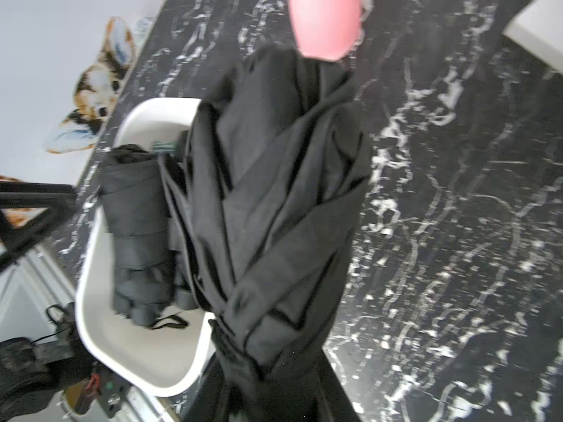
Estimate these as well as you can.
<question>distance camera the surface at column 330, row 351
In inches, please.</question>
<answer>~11.1 in</answer>
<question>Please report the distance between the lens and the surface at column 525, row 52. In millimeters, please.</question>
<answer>~264 mm</answer>
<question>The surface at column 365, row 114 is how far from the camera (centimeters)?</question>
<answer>~30.7 cm</answer>
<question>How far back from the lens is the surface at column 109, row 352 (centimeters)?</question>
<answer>~23.0 cm</answer>
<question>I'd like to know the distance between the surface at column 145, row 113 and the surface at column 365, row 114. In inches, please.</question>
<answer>~10.1 in</answer>
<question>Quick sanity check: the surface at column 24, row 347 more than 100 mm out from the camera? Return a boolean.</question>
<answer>true</answer>
